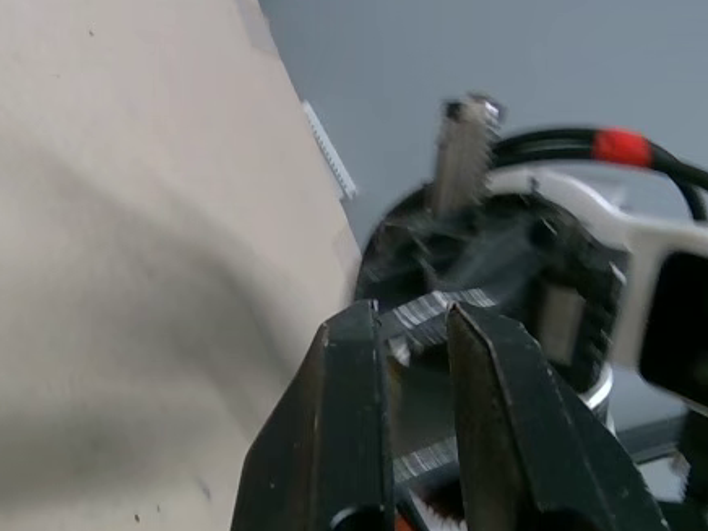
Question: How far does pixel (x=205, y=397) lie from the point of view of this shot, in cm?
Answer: Estimated at 24.2 cm.

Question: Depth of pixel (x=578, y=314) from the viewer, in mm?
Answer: Depth: 170 mm.

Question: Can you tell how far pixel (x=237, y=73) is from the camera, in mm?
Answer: 456 mm.

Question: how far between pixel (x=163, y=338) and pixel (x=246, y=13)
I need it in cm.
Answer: Best guess: 40.5 cm.

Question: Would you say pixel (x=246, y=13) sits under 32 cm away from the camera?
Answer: No.

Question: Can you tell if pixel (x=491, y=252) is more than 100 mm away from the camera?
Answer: Yes.

